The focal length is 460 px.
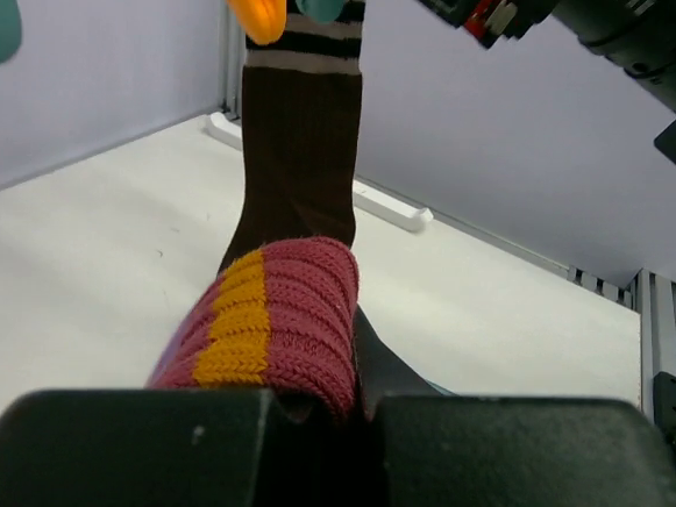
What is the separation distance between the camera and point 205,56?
0.747 meters

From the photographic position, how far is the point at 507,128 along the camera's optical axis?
63.8cm

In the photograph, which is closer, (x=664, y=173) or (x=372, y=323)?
(x=372, y=323)

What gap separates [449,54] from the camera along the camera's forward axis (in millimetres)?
627

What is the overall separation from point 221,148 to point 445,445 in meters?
0.693

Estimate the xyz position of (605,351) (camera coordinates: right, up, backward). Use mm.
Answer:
(297, -109, -494)

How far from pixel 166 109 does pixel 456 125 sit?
1.470 ft

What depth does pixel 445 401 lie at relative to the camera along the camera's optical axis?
0.111ft

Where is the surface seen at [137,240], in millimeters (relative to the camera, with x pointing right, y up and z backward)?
(-215, 14, -494)

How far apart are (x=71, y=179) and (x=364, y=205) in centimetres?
36.3

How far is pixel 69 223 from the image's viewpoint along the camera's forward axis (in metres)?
0.493

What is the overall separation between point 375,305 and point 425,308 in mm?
57

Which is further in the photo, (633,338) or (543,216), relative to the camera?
(543,216)

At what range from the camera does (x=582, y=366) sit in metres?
0.471

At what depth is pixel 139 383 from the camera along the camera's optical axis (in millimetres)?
365

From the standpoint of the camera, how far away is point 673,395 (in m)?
0.447

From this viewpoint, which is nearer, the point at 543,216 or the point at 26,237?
the point at 26,237

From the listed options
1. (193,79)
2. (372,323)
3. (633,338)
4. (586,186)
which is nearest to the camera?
(372,323)

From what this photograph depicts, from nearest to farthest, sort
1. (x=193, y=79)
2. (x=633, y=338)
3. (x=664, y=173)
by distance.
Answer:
(x=633, y=338) → (x=664, y=173) → (x=193, y=79)

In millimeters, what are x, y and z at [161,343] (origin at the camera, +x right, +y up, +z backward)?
(-154, -78, -398)

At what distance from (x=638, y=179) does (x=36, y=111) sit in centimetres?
75.5

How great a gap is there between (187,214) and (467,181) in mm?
414

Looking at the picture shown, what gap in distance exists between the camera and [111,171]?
58.1 cm
